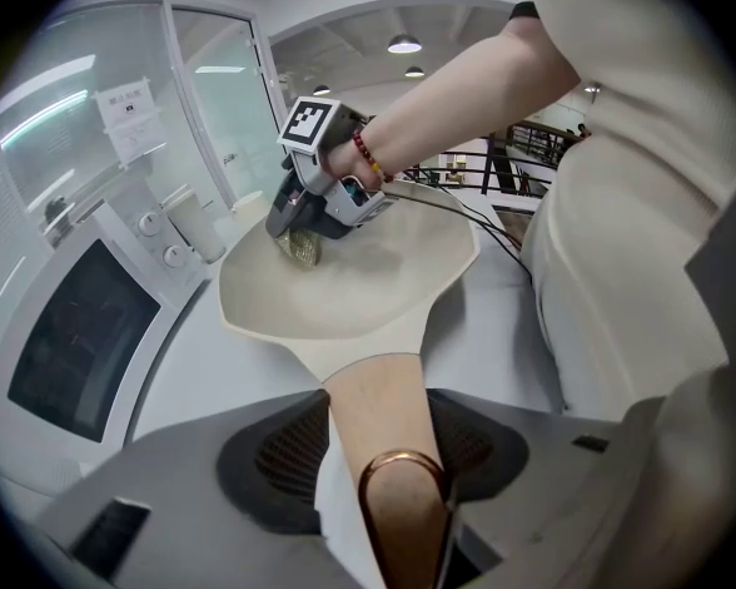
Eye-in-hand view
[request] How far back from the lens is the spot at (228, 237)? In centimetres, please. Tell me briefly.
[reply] Approximately 49.5 cm.
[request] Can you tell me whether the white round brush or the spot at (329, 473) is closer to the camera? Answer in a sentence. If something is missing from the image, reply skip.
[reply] skip
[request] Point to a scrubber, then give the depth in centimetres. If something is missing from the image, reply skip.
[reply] (298, 250), 28.7 cm
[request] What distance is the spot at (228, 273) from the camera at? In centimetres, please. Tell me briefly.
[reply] About 21.5 cm from the camera.
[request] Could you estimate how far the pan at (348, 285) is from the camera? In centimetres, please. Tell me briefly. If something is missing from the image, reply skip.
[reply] Roughly 26.8 cm.
